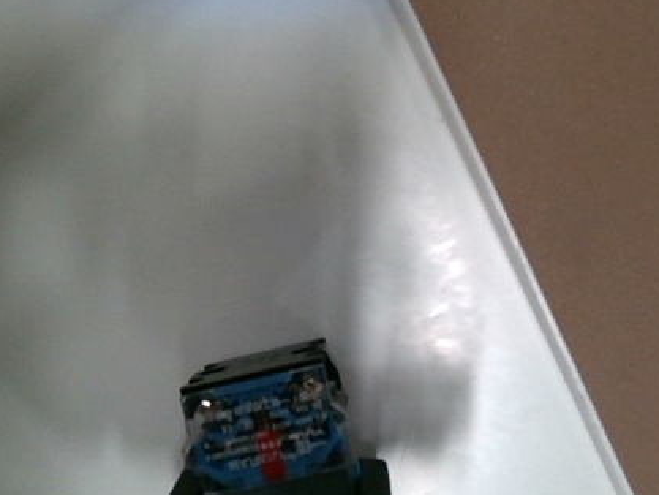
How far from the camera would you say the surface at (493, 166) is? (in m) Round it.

About 0.23 m

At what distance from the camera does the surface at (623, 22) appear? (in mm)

About 232 mm

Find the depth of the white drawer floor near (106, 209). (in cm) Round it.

About 16 cm

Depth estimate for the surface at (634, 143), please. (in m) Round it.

About 0.23 m

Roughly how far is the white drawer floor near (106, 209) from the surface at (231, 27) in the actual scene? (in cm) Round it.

About 6 cm

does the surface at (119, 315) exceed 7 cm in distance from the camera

Yes

